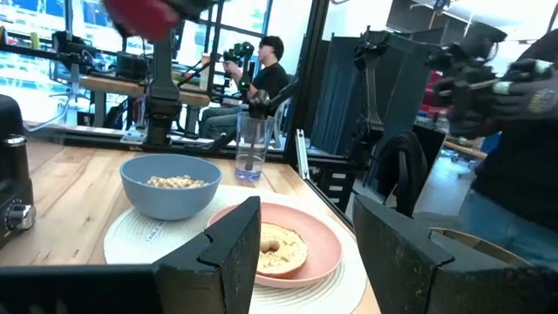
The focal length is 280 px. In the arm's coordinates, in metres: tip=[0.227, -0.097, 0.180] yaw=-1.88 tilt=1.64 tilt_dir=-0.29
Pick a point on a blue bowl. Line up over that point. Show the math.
Blue bowl: at (167, 204)
Going straight down, the gripper lands: below the picture
Gap right in the picture ≈ -0.143 m
Gap up in the picture ≈ 0.261 m
Picture right, in the arm's axes = (cos(yaw), sin(yaw)) = (cos(-1.88), sin(-1.88)) = (-0.304, -0.953)
Picture up, in the arm's axes = (-sin(yaw), cos(yaw)) = (0.953, -0.304)
Move = gap right × picture right + gap up × picture up = -0.143 × (-0.304, -0.953) + 0.261 × (0.953, -0.304) = (0.292, 0.057) m
Goal = tip + move = (0.227, -0.097) + (0.292, 0.057) = (0.519, -0.040) m
Distance to move = √(0.292² + 0.057²) = 0.298 m
Lined up already (within 0.02 m)? 0.298 ≥ 0.02, so no
